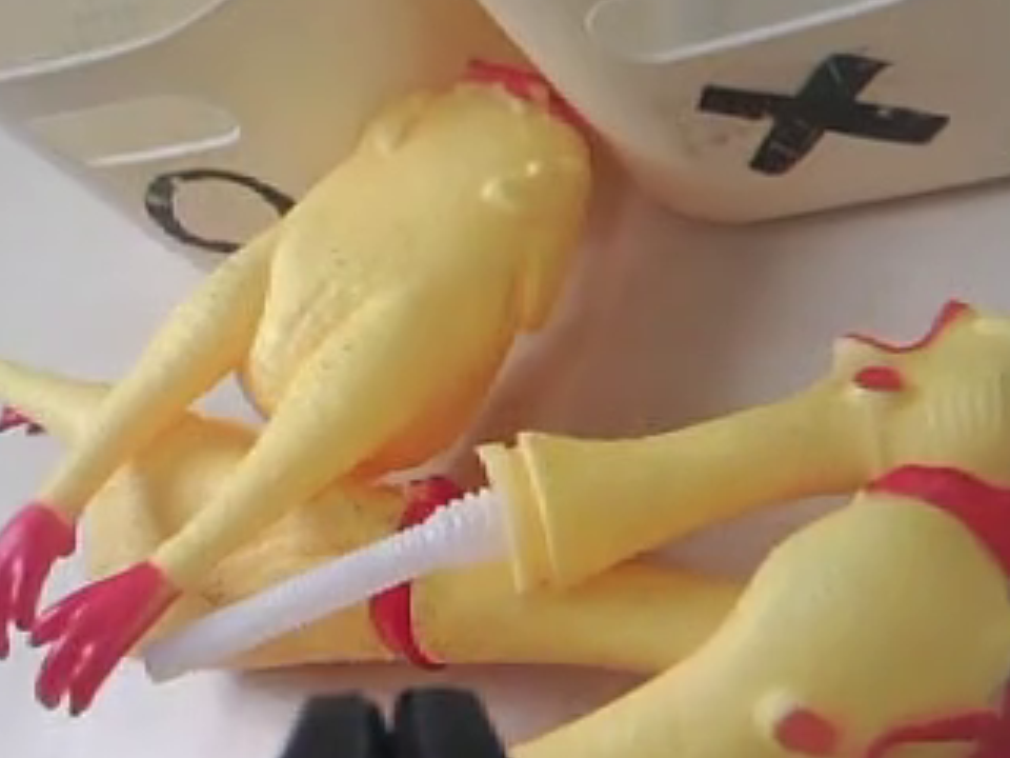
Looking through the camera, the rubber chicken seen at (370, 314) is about 42.1 cm away.
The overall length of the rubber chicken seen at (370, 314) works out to 20.8 cm.
